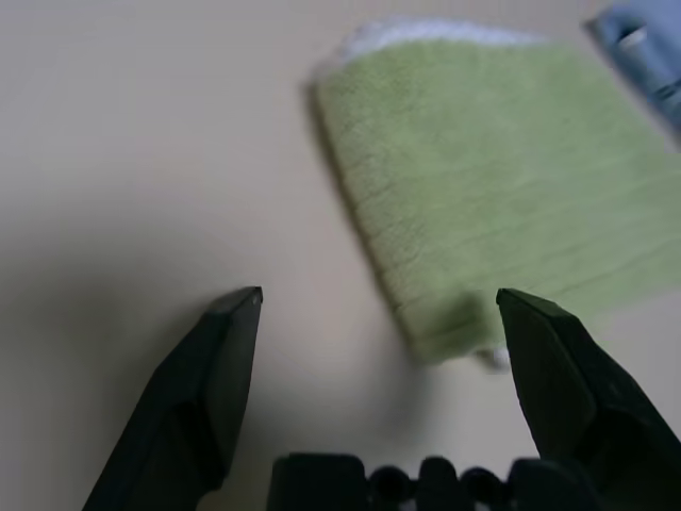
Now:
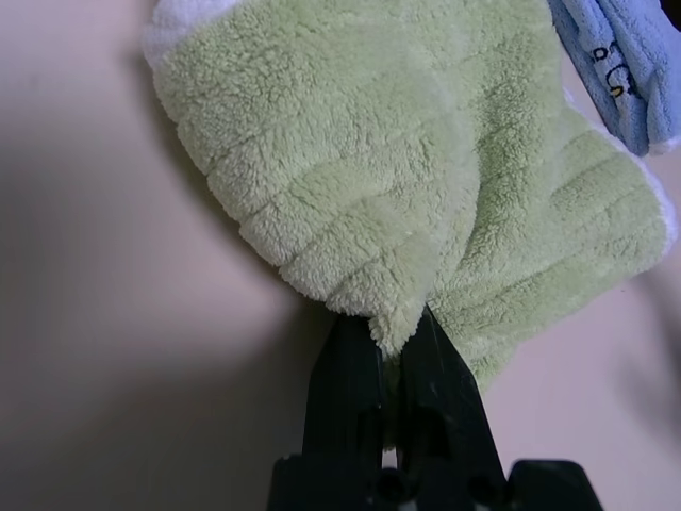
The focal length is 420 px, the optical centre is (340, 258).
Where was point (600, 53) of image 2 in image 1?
[667, 91]
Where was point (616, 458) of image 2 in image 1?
out of view
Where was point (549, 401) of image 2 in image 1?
[646, 366]
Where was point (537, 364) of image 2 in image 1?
[630, 334]
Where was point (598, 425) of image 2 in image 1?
out of view
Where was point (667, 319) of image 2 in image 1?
out of view
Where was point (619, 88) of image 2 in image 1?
out of view
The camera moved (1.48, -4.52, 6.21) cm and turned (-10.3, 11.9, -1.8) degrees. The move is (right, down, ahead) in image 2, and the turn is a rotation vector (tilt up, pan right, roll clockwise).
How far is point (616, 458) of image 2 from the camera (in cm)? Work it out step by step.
Match in image 1: out of view, so can't triangulate
Depth by eye ≈ 20.6 cm
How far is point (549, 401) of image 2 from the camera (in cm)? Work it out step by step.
Match in image 1: (646, 366)
Lens distortion: small
Corrected for the turn = (646, 366) rotated by (10.3, -11.9, 1.8) degrees = (520, 287)
Parallax in y = 287 - 401 = -114 px
Pixels from centre = 287 - 258 = 29 px
Depth = (focal length × move down - pixels from centre × move ahead) / parallax = (420 × (-4.52) - 29 × 6.21) / (-114) = (-1898.4 - 180.09) / (-114) = -2078.49 / (-114) = 18.2 cm
